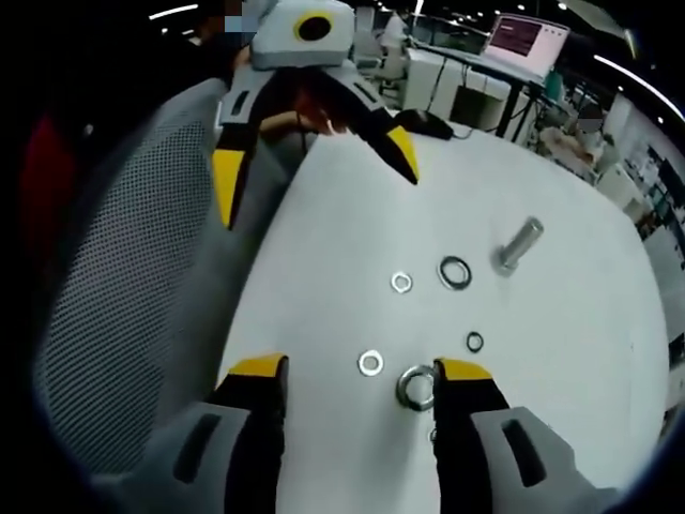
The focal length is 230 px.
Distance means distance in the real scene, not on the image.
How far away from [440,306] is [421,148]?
0.257 metres

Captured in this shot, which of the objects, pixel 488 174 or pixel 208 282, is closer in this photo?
pixel 208 282

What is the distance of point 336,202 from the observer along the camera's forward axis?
0.240m

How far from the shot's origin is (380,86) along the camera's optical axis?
2.130m

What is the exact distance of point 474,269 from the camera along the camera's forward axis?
0.199 meters

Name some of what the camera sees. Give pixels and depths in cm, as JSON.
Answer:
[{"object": "big silver metal washer", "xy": [415, 388], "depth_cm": 14.4}]

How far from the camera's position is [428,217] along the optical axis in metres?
0.232

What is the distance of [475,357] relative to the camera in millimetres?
155

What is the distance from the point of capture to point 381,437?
12.5cm

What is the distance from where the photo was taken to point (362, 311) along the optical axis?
0.581 ft

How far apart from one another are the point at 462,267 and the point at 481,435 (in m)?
0.175

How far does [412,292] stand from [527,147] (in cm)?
236.0

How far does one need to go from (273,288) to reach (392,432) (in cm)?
14.9

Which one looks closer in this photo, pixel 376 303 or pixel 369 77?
pixel 376 303

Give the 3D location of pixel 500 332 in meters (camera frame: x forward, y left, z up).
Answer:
(0.165, -0.134, -0.063)

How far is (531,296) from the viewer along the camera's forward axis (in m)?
0.183

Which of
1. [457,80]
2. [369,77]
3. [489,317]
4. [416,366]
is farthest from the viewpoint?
[369,77]

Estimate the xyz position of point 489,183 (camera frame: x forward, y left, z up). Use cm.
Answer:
(27.8, -20.6, 11.6)
